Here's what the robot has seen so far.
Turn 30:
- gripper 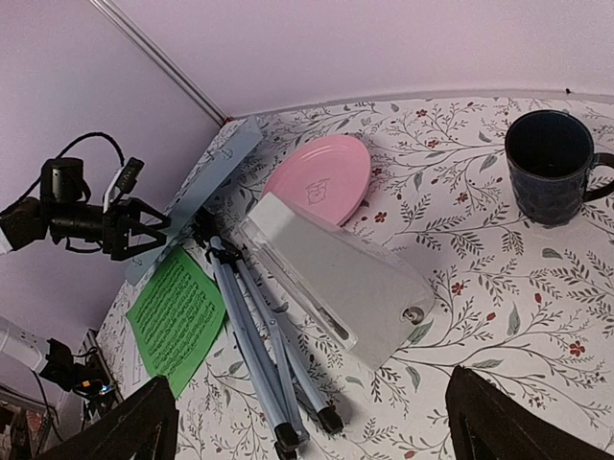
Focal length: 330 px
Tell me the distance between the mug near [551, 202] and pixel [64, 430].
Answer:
109.3 centimetres
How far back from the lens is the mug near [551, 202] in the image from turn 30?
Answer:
24.2 centimetres
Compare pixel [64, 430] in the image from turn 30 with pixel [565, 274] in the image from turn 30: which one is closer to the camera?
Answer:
Pixel [565, 274] in the image from turn 30
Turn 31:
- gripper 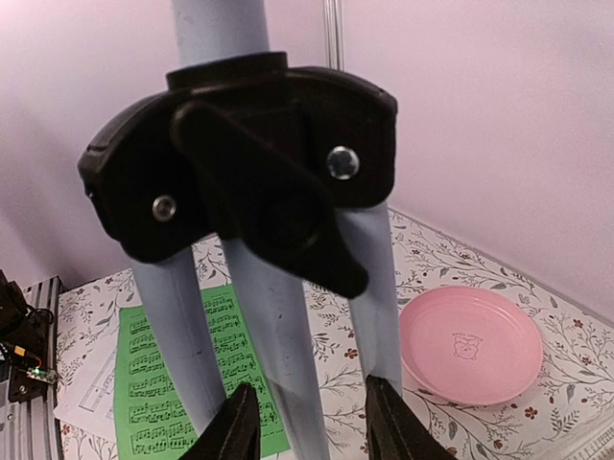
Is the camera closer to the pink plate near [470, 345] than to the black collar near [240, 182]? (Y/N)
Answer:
N
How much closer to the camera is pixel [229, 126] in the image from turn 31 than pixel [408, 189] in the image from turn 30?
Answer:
35.4 centimetres
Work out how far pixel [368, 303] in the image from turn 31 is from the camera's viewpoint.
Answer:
7.6 centimetres
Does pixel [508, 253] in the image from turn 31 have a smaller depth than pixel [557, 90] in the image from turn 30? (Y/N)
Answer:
N
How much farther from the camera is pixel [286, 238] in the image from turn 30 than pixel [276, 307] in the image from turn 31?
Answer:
12.3 centimetres
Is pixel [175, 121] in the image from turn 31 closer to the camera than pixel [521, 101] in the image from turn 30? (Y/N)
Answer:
Y
